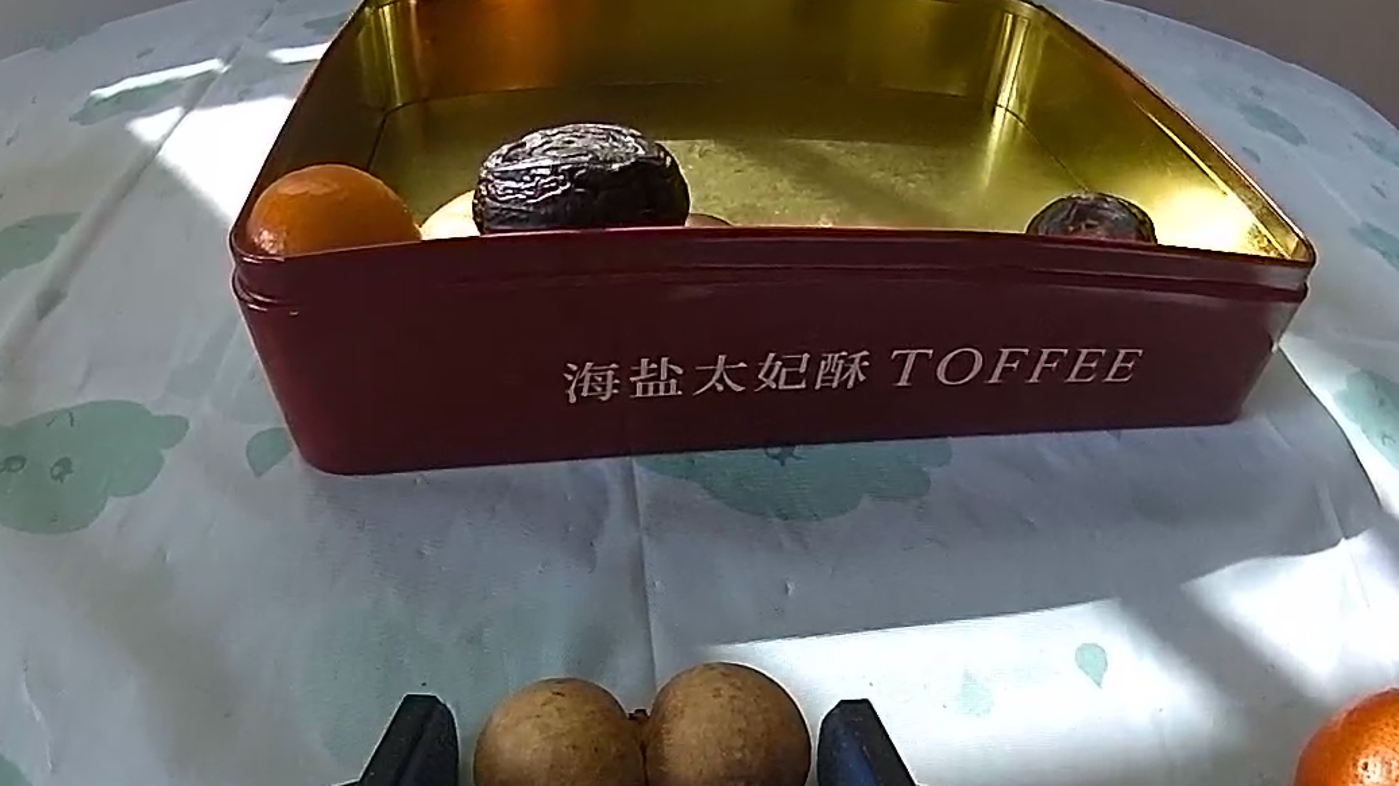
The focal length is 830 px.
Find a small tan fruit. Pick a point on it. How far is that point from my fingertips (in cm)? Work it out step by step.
Where the fingertips would meet: at (633, 715), depth ≈ 13.1 cm
Small tan fruit: at (559, 769), depth ≈ 10.3 cm
Forward = object depth − fingertip depth = 10.3 − 13.1 = -2.8 cm
Right of the fingertips ≈ -1.0 cm
Down from the fingertips ≈ 0.0 cm
Total distance = √(forward² + right² + down²) = √((-2.8)² + (-1.0)² + 0.0²) = 3.0 cm
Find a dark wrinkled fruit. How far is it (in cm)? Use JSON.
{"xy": [580, 173], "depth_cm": 12.6}
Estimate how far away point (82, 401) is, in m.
0.175
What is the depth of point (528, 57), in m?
0.260
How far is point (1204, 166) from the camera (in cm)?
17.6
